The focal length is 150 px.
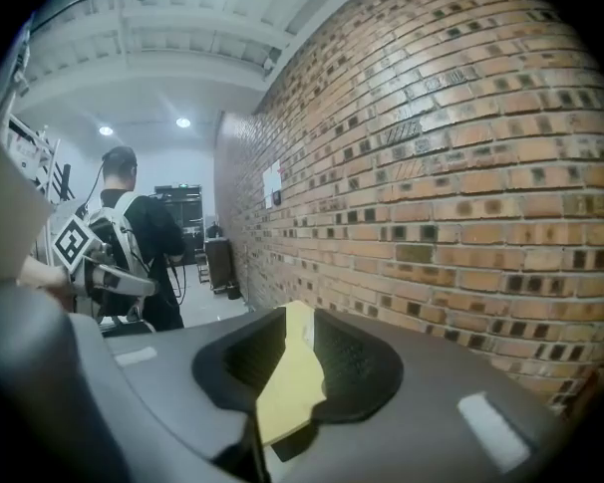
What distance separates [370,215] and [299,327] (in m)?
0.59

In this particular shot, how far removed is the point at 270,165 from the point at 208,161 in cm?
476.6

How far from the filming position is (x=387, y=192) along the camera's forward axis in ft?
1.40

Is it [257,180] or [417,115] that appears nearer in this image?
[417,115]

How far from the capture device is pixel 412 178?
35.6 cm

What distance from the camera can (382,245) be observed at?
46.8cm

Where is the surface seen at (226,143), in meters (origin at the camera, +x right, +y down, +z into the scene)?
(-1.527, -1.970, 2.529)

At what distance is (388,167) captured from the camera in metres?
0.41

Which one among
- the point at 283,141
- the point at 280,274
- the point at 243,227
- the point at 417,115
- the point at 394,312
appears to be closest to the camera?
the point at 417,115

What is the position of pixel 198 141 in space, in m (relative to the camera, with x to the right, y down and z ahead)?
(-3.525, -3.377, 3.946)

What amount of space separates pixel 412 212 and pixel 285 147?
0.82 m

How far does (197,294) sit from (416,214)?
3.93 m

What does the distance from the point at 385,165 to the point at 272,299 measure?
1.31 metres

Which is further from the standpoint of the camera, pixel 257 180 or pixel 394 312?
pixel 257 180

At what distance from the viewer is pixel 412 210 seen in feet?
1.22

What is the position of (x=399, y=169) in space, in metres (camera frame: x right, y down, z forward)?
(0.293, -0.215, 0.380)

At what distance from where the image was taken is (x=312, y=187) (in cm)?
70.9

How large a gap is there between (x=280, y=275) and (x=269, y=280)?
0.834 feet

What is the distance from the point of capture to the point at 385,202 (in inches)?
17.23

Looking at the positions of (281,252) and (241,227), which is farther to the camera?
(241,227)

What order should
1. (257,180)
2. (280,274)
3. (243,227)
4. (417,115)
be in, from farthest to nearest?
(243,227)
(257,180)
(280,274)
(417,115)

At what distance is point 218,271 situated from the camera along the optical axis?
272.9 cm

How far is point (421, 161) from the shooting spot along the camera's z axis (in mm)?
323
